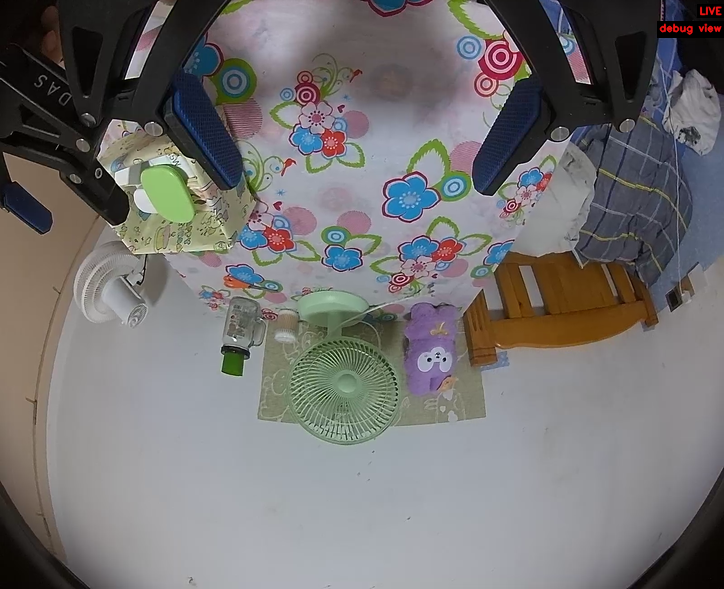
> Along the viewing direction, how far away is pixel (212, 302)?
67.4 centimetres
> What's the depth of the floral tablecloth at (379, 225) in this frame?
43.8 centimetres
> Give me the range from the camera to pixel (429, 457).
56.3 centimetres
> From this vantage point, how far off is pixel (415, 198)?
38.8 centimetres
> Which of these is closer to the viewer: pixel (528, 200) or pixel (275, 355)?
Pixel (528, 200)
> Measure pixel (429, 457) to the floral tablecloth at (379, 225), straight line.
56.6 centimetres
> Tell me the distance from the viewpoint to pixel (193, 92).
6.3 centimetres
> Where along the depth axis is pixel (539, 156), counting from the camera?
30.4 centimetres
